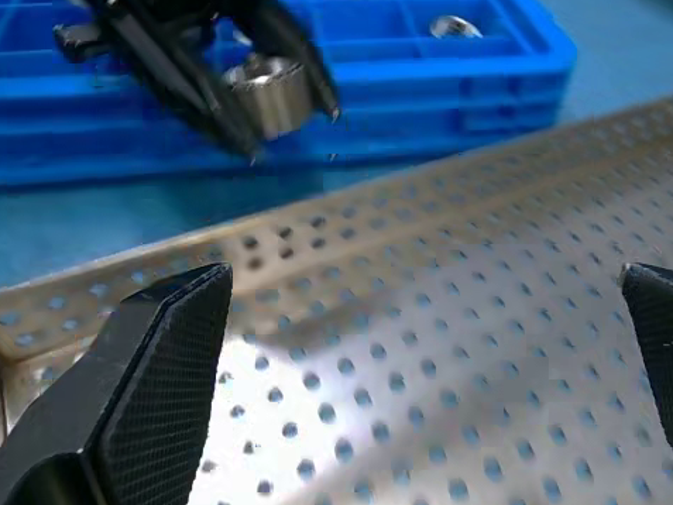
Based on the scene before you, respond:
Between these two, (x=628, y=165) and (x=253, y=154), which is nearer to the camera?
(x=253, y=154)

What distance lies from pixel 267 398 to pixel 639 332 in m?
0.144

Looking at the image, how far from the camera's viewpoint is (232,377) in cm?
21.4

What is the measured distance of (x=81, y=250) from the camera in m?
0.246

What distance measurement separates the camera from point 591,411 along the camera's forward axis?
0.208 metres

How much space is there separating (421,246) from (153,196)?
0.423 feet

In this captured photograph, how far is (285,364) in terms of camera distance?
0.714 feet

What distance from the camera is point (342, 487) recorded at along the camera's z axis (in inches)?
7.47

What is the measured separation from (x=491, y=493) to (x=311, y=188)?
0.528 feet

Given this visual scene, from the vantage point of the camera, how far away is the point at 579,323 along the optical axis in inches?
9.18

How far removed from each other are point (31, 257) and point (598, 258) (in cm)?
25.6

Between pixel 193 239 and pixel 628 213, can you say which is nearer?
pixel 193 239

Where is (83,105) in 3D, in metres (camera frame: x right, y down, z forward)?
(-0.107, -0.063, 0.235)

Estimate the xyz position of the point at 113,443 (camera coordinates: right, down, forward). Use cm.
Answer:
(-2.4, 2.0, 6.1)

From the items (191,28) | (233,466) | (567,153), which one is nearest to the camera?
(233,466)

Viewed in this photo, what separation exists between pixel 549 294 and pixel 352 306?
88mm

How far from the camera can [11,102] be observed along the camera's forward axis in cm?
22.8

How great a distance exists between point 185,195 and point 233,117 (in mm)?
87

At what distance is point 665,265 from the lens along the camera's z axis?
0.255 meters

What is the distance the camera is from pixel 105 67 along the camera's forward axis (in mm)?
243

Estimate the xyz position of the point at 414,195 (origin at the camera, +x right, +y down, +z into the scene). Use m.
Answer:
(0.037, -0.027, 0.256)

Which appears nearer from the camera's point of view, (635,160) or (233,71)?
(233,71)

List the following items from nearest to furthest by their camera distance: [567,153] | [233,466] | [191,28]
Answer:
[233,466], [191,28], [567,153]
